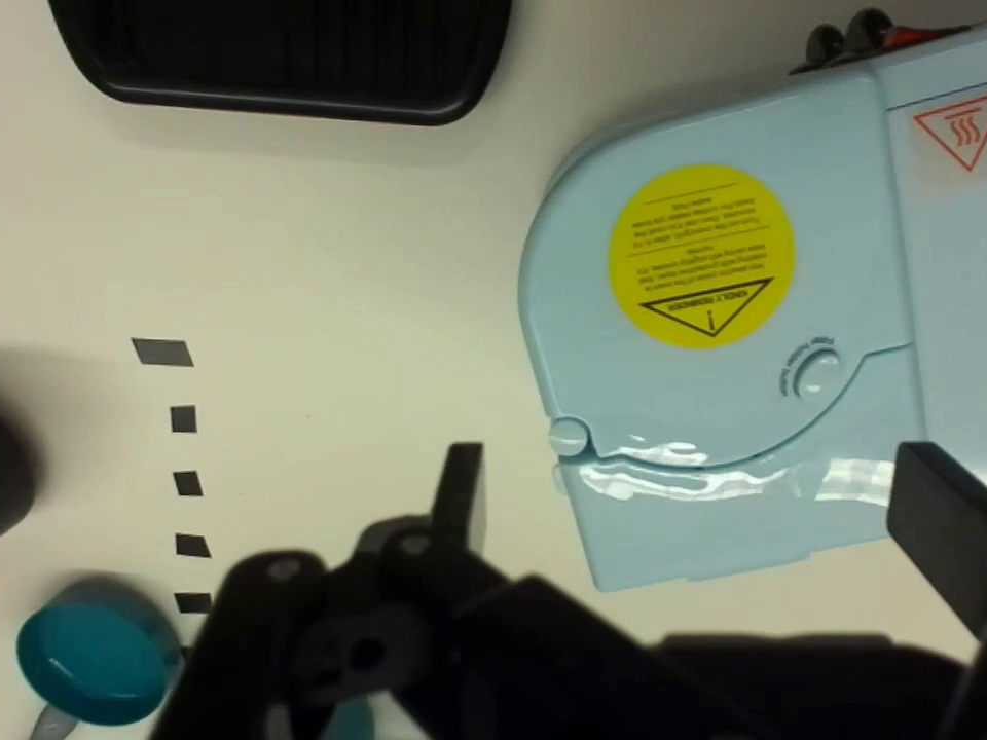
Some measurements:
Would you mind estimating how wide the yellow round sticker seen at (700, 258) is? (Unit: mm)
About 64 millimeters.

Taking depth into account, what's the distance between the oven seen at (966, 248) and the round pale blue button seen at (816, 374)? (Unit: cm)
Approximately 6.6 centimeters.

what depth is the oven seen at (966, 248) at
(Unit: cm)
The depth is 26.2 centimeters.

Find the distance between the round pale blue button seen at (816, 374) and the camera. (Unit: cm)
About 27.2 centimeters from the camera.

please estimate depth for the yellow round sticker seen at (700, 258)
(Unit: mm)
Maybe 263 millimeters.

